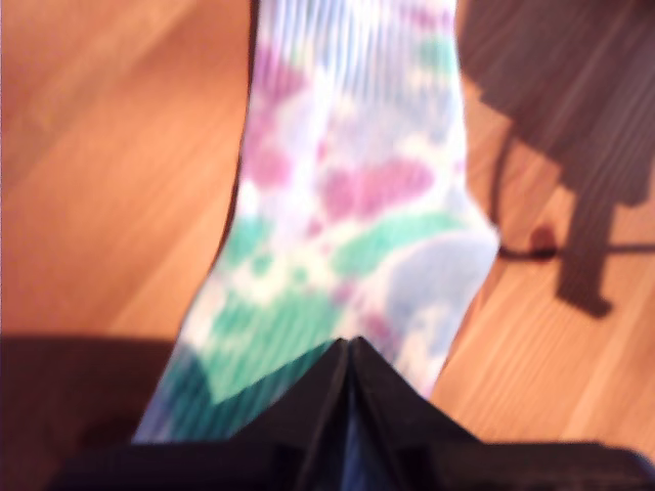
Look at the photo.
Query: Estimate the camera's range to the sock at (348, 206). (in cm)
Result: Estimated at 14.7cm.
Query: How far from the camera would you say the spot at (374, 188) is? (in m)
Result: Roughly 0.149m from the viewpoint.
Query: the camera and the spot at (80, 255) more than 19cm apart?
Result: No.
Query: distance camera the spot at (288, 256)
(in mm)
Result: 142mm.
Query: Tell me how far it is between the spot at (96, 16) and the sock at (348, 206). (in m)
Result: roughly 0.099m
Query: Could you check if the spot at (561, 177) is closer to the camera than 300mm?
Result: Yes.
